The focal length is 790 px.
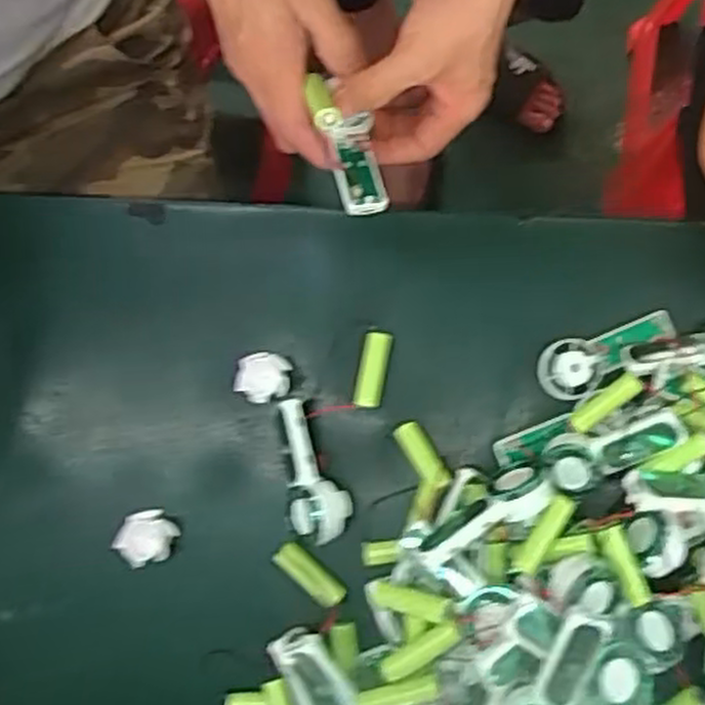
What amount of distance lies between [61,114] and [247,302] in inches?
11.46

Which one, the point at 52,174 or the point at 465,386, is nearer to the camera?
the point at 465,386

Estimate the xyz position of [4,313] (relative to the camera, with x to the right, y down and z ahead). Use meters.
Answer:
(-0.238, -0.032, 0.609)

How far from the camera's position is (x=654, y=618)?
470mm

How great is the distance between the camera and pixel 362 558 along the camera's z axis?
21.42 inches

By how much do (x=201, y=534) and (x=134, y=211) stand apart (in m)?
0.23

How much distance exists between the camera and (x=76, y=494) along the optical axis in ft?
1.92

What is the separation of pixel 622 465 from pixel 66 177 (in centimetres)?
54.7

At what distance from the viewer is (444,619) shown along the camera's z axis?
1.531ft

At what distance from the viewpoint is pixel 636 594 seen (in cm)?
46.3

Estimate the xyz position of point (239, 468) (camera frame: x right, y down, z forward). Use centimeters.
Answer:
(-7.3, 7.7, 57.7)

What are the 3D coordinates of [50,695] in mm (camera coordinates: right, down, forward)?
(-189, 218, 586)

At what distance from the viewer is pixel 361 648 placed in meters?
0.55

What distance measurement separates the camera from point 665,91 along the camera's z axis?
1.22 m

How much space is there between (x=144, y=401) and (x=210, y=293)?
0.282 ft

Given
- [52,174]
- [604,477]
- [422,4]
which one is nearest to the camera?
[422,4]

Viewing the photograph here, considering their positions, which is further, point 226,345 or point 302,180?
point 302,180

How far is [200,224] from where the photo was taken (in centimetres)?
61.2

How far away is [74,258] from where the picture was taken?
2.008ft

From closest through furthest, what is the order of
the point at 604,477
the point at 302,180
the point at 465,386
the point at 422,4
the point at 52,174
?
the point at 422,4, the point at 604,477, the point at 465,386, the point at 52,174, the point at 302,180

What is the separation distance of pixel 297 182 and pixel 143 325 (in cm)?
71.6

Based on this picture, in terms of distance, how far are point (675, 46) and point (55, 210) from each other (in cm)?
102.0
